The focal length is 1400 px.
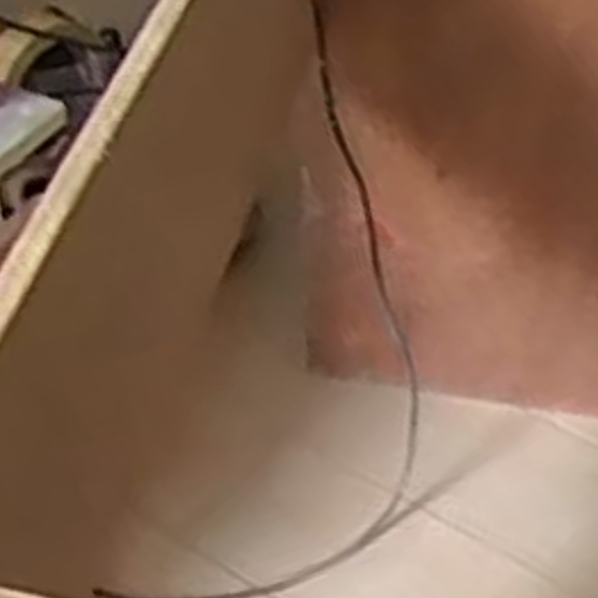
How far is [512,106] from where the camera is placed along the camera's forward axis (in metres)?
1.396

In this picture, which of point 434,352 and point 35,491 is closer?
point 35,491

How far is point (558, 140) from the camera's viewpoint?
1416 millimetres

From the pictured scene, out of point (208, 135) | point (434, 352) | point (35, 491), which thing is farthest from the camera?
point (434, 352)

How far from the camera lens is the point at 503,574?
1.542 meters

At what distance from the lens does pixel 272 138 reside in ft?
4.605

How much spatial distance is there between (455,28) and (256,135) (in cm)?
21.6

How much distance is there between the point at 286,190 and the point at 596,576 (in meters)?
0.547

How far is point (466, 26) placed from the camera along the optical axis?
52.70 inches

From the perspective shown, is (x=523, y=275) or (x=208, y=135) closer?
(x=208, y=135)

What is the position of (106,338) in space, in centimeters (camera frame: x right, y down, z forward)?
(-19.6, 4.1, 141.6)

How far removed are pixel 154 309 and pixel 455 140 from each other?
0.352m

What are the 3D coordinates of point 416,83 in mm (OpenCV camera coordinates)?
(116, -213, 1393)

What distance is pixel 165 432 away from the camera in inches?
61.76

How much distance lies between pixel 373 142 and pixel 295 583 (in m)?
0.477

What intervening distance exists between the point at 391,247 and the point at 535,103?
0.242 m

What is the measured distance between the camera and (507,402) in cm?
165.1

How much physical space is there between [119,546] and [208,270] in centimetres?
31.2

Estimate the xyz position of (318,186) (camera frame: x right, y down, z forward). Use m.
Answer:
(0.021, -0.121, 1.508)

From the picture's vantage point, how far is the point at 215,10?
1159mm

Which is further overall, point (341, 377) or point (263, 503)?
point (341, 377)

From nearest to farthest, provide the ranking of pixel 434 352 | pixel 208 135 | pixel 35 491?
pixel 208 135, pixel 35 491, pixel 434 352

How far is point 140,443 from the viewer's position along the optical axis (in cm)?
153.7
